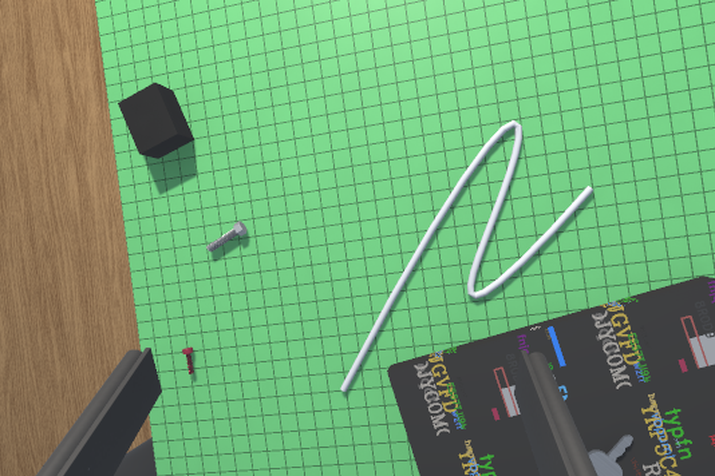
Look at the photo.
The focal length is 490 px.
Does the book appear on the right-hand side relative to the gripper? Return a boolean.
True
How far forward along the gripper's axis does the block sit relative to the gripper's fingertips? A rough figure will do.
28cm
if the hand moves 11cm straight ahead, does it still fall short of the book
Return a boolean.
True
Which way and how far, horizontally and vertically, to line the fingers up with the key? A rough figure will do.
Right: 15cm; down: 19cm
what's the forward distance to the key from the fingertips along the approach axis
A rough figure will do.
14cm
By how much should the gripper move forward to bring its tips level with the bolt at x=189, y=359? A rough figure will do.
22cm
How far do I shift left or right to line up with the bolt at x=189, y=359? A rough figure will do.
Left: 14cm
